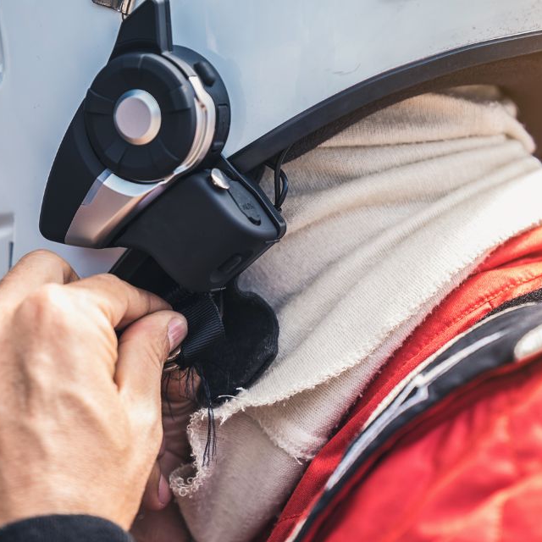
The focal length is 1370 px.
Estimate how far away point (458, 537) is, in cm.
47.5
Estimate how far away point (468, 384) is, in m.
0.503
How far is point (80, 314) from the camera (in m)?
0.542
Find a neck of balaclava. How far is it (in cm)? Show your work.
Position in the image: (358, 286)
Edges: (191, 530), (496, 91)
Apparent size = √((496 − 191)² + (530 − 91)²) = 535 px
Actual size ≈ 22.8 cm
Depth = focal length × actual size ÷ apparent size = 1370 × 22.8 ÷ 535 = 58.4 cm
